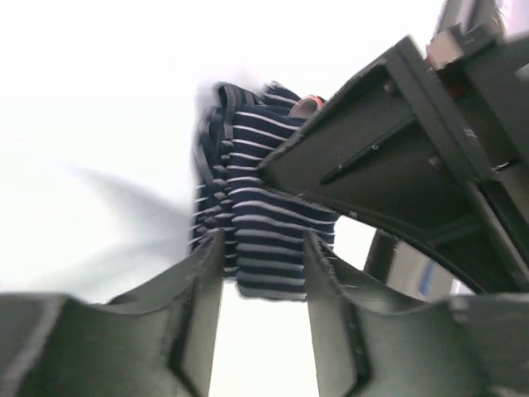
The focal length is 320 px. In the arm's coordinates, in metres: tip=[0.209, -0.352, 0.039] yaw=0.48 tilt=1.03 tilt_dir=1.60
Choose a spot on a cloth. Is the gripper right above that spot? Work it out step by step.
Cloth: pixel (263, 223)
Where the gripper would land: (263, 239)
Error right in the image ~ 0.000 m
Error up in the image ~ 0.007 m
Image right, in the arm's axes = (cos(yaw), sin(yaw)) = (cos(0.48), sin(0.48)) = (0.887, 0.462)
Image up, in the arm's axes = (-sin(yaw), cos(yaw)) = (-0.462, 0.887)
Move = error right * image right + error up * image up = 0.000 * (0.887, 0.462) + 0.007 * (-0.462, 0.887) = (-0.003, 0.006) m
Goal = tip + move = (0.209, -0.352) + (-0.003, 0.006) = (0.206, -0.346) m
Distance to move = sqrt((-0.003)**2 + 0.006**2) = 0.007 m
Lined up (within 0.02 m)? 0.007 < 0.02, so yes
